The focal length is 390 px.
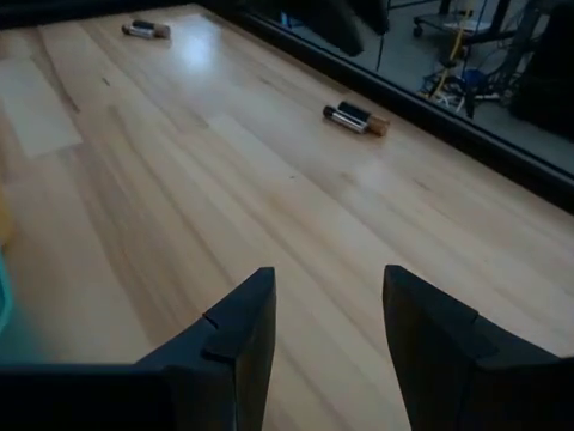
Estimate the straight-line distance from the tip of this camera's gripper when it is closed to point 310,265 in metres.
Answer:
0.118

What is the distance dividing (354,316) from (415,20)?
132.00 inches

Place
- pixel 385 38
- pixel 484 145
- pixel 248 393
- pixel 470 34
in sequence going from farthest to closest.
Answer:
pixel 385 38
pixel 470 34
pixel 484 145
pixel 248 393

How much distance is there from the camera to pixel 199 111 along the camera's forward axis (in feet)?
1.153

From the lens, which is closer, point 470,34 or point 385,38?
point 470,34

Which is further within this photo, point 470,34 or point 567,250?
point 470,34

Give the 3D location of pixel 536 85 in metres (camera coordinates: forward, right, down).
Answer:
(1.913, 1.223, -0.636)

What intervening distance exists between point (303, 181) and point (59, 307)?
17.0cm

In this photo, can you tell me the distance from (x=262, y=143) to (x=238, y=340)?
265 millimetres

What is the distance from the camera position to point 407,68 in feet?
7.850

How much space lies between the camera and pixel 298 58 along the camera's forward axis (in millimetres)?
451

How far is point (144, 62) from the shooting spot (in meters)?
0.426

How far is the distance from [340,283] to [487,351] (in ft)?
0.517

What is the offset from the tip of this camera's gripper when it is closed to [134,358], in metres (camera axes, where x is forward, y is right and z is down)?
(0.071, -0.081, 0.047)

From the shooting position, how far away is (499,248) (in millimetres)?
245

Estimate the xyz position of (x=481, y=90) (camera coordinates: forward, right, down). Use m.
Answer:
(2.189, 1.087, -0.699)

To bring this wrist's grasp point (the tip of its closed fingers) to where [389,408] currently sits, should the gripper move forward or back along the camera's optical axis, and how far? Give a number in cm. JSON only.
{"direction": "forward", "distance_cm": 6.0}

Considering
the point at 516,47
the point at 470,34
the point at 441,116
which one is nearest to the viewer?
the point at 441,116

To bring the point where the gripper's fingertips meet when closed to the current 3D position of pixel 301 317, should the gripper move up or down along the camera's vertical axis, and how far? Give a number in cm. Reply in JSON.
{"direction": "down", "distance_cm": 3.3}

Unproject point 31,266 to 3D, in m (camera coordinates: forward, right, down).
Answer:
(0.215, -0.142, 0.028)

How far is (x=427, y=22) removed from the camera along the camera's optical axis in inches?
111.63

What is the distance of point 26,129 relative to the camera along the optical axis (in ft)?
1.040

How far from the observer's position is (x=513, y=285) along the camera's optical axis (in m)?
0.223

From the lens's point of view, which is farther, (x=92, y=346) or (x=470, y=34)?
(x=470, y=34)

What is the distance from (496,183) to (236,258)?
206 mm

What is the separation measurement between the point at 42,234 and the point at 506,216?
0.301 metres

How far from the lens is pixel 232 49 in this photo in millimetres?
465
